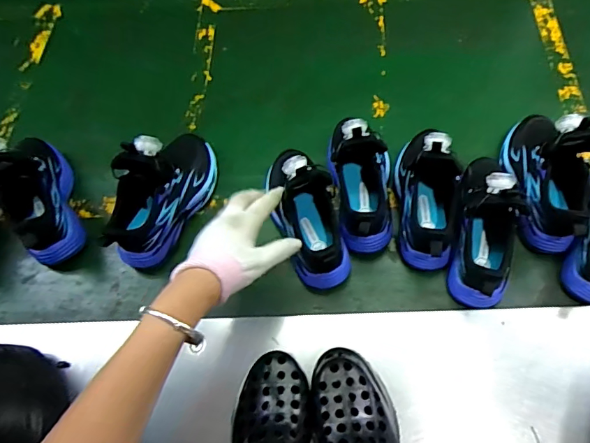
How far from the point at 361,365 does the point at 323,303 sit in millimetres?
111

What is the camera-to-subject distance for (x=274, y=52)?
2.505 feet

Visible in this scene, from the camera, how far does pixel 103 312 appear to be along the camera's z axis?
0.576 metres

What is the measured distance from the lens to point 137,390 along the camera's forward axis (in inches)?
14.77

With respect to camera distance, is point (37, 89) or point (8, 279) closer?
point (8, 279)

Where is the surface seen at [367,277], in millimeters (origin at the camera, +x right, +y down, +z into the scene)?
(98, 74, 570)

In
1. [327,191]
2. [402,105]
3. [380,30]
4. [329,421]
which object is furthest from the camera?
[380,30]

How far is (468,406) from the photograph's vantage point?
1.720ft

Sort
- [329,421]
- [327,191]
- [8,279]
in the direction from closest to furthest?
[329,421], [327,191], [8,279]

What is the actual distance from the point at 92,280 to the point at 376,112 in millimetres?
472

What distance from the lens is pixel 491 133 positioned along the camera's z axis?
2.082ft

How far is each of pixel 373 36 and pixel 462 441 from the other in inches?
25.24

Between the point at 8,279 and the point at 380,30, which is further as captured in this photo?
the point at 380,30

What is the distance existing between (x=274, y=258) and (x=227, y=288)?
0.222ft

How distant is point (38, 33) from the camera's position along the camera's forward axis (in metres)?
0.822

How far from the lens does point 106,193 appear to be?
2.243 ft

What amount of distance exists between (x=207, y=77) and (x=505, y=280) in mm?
564

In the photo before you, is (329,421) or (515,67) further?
(515,67)

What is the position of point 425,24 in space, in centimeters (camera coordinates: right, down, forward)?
(23.2, -34.5, 75.8)

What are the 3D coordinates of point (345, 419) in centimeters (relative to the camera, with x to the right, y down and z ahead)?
(4.9, 18.8, 40.7)

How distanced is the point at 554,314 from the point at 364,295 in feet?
0.771

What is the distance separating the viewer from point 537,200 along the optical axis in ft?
1.697

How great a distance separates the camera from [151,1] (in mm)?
874
